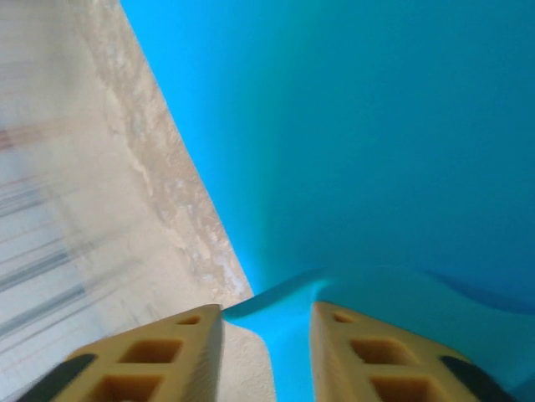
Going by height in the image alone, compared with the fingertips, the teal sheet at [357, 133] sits higher.
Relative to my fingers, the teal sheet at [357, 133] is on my right.
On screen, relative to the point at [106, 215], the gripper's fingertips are lower.
